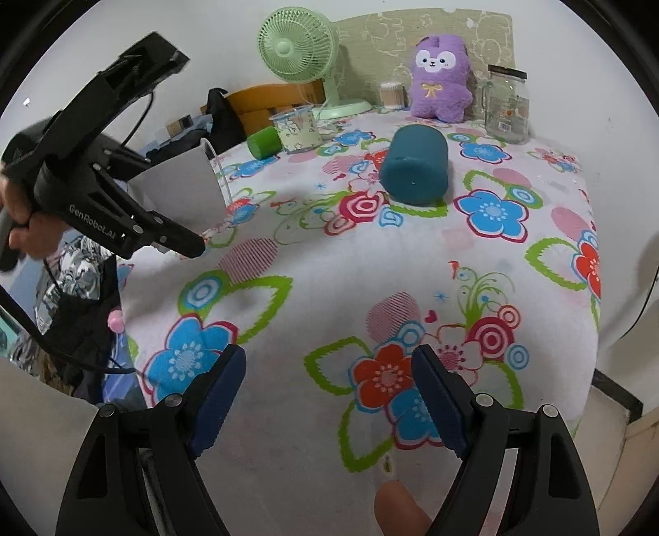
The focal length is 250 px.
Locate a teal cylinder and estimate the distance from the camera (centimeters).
(x=414, y=164), 19.1 cm
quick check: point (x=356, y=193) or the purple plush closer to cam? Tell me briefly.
Looking at point (x=356, y=193) and the purple plush, the camera sits closer to point (x=356, y=193).
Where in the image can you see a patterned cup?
(x=297, y=132)
